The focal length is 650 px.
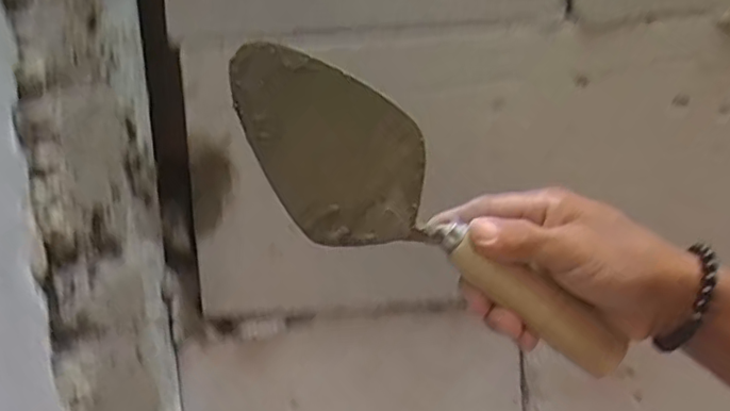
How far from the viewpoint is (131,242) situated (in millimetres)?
439

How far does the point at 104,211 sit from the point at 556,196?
0.27 metres

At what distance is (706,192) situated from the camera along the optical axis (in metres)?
0.50

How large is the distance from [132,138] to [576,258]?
296 millimetres

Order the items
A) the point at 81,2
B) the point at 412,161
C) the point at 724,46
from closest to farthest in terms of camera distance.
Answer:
the point at 412,161
the point at 81,2
the point at 724,46

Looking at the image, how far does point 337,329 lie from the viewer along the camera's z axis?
19.17 inches

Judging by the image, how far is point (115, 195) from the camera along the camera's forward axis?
16.16 inches

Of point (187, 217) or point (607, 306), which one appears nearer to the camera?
point (607, 306)

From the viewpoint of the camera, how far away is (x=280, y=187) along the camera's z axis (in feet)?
1.23

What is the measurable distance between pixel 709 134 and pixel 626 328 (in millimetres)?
194

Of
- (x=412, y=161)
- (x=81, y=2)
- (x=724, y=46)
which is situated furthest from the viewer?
(x=724, y=46)

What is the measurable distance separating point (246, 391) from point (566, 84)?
33.2cm

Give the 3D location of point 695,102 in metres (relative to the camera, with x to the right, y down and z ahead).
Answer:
(0.239, -0.074, 0.469)

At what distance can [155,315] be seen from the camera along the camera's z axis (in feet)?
1.51

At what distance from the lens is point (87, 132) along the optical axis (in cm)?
38.5

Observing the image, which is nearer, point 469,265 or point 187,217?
point 469,265

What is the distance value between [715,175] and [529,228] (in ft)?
0.73

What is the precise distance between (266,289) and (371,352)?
0.09 meters

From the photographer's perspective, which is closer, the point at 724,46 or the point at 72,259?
the point at 72,259

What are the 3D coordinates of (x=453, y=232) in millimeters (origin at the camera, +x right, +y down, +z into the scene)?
(51, 16, 373)

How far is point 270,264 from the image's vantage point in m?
0.48

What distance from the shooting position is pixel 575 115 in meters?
0.49

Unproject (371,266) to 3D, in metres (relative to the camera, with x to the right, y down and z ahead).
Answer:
(0.005, 0.045, 0.479)
